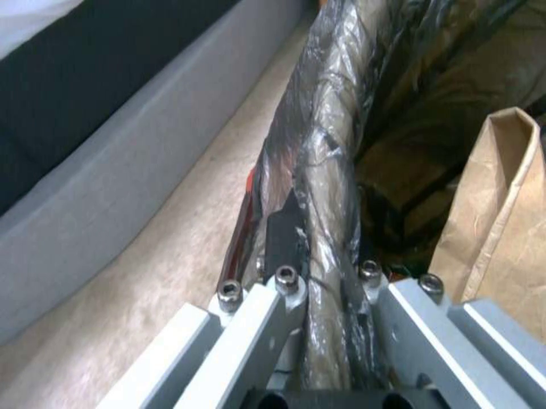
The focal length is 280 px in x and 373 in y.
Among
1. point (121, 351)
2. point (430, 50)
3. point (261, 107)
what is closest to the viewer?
point (430, 50)

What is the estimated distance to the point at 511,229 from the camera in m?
0.20

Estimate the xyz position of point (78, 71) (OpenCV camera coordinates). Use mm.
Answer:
(-307, -165, 443)

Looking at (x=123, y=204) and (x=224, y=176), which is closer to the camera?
(x=123, y=204)

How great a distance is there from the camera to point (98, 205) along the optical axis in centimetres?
54.3

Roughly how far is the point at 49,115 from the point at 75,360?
1.154 ft

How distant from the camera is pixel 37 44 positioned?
1.275ft

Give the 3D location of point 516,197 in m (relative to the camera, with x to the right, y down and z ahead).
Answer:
(0.168, -0.007, 0.193)

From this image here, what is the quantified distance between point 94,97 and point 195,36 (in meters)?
0.22

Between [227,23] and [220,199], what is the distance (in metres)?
0.29

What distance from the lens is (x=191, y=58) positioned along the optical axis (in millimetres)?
568

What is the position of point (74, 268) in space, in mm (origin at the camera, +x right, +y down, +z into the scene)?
(-406, 89, 575)

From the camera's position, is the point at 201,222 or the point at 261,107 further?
the point at 261,107

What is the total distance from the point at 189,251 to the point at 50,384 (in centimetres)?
31.3

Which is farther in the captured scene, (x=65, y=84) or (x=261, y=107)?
(x=261, y=107)

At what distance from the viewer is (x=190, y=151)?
682 millimetres

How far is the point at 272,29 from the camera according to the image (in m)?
0.78

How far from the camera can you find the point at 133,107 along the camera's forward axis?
0.52 metres

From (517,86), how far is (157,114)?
1.785 feet

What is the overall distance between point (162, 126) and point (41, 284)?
12.85 inches

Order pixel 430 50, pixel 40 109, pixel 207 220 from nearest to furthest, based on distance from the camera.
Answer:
pixel 430 50 → pixel 40 109 → pixel 207 220

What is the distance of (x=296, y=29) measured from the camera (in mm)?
877

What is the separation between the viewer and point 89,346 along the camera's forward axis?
55.4 centimetres
